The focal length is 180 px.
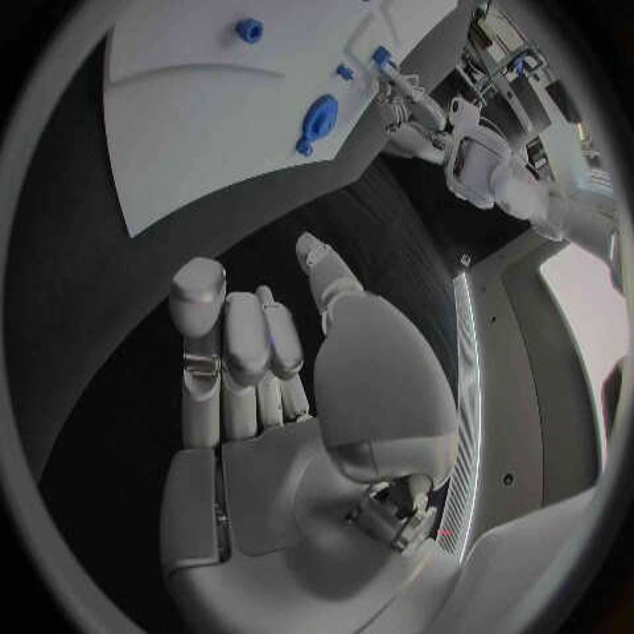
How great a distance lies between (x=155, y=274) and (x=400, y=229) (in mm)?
1881

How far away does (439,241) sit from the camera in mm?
2256

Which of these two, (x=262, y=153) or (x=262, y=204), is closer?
(x=262, y=153)

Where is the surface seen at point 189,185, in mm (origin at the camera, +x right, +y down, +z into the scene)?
(-117, -101, 129)

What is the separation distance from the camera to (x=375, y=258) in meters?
1.196

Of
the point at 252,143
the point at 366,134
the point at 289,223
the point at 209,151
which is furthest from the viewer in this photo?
the point at 289,223

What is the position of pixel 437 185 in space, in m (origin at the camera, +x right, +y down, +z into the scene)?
(1.762, -1.471, 1.868)

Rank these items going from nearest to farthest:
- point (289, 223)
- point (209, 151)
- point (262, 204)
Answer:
point (209, 151) < point (262, 204) < point (289, 223)

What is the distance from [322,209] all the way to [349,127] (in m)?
0.783

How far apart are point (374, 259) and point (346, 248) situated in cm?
26.7

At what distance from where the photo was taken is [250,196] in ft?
0.778

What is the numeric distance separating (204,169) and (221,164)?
0.020m

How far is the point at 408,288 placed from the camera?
4.504ft

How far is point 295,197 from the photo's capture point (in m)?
0.373

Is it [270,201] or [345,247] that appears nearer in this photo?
[270,201]

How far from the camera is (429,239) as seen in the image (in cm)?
207.8

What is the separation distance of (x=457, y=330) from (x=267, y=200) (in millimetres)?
2729

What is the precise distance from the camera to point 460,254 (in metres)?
2.192

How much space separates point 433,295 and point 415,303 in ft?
1.789

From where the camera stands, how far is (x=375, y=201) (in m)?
1.418

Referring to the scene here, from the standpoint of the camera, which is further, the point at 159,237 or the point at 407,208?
the point at 407,208

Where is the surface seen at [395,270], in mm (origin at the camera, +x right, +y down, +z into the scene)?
(669, -299, 1314)

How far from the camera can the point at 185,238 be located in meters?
0.184
